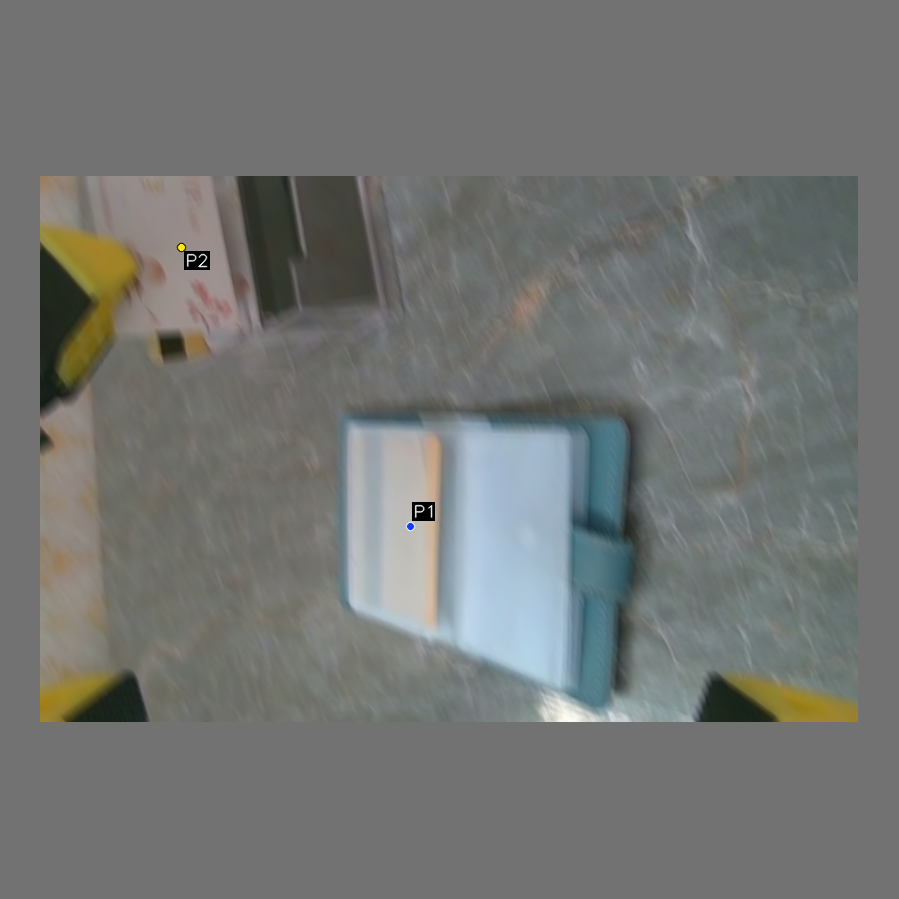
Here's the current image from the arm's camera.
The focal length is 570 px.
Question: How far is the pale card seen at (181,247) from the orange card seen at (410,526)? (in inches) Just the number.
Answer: 6.6

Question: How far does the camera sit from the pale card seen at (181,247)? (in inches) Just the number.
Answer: 10.3

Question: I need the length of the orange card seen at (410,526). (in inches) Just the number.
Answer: 3.7

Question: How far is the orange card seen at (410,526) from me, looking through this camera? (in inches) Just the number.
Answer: 10.1

